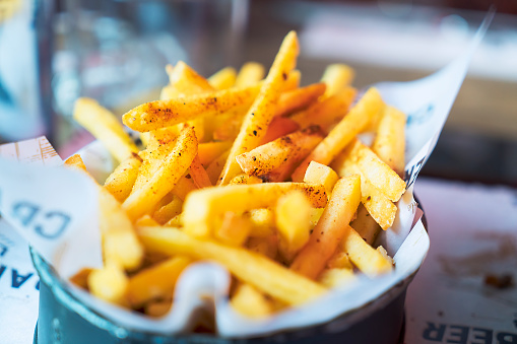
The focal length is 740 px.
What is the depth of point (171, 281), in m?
0.212
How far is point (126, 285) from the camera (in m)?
0.206
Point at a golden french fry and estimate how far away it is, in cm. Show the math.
Pixel: (236, 264)
Opposite edges: (140, 229), (321, 294)
Size in pixels = sqrt((321 - 140)^2 + (294 - 229)^2) = 192 px
Actual size ≈ 5.5 cm
Distance from the camera = focal length * actual size / size in pixels = 740 * 5.5 / 192 = 21.2 cm
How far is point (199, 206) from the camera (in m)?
0.208
